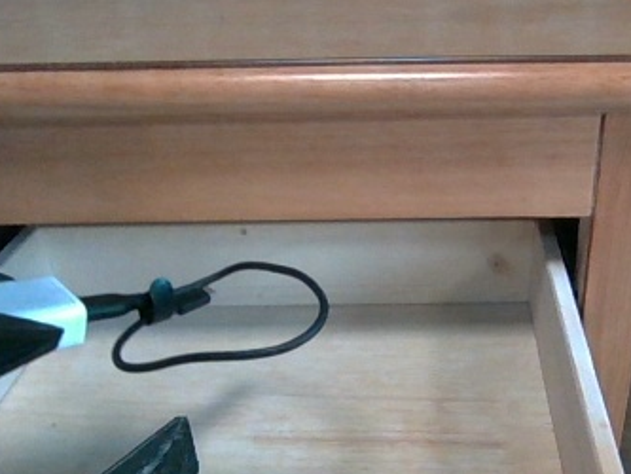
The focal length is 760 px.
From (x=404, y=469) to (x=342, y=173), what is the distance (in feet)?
0.536

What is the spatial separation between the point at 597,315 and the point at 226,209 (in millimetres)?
227

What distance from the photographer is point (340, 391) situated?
46.4 centimetres

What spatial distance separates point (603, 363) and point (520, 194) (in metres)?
0.135

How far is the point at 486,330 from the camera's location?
496 millimetres

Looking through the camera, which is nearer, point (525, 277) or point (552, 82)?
point (552, 82)

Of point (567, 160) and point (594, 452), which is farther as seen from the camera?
point (567, 160)

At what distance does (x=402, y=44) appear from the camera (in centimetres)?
39.8

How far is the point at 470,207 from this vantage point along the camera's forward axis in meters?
0.412

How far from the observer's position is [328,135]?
0.400 meters

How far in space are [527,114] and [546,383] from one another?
165 mm

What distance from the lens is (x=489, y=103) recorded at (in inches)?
14.67

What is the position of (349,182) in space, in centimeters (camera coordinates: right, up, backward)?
(1.9, 2.9, -41.3)

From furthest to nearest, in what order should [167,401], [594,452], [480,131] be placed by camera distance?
[167,401]
[480,131]
[594,452]

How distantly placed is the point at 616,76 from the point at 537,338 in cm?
18.9

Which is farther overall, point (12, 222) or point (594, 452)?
point (12, 222)

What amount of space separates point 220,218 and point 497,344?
194mm

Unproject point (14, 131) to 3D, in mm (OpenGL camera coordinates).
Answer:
(-156, 55, -425)

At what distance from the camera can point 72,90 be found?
0.399 meters

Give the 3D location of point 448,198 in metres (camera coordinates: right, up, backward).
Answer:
(0.073, 0.021, -0.410)

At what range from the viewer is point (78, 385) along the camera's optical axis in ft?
1.632

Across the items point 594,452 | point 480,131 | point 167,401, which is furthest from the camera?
point 167,401

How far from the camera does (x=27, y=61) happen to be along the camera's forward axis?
41.0 cm
